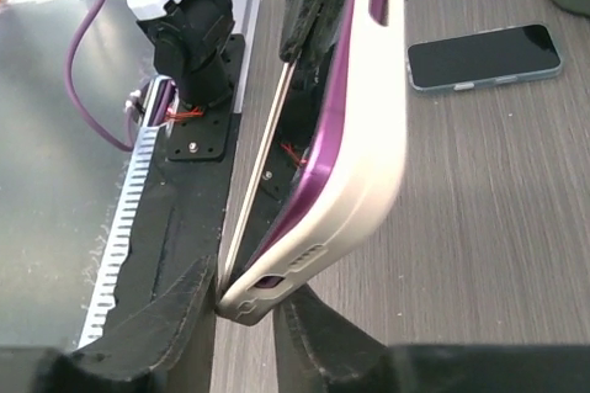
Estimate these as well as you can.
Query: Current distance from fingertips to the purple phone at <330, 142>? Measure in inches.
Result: 3.0 inches.
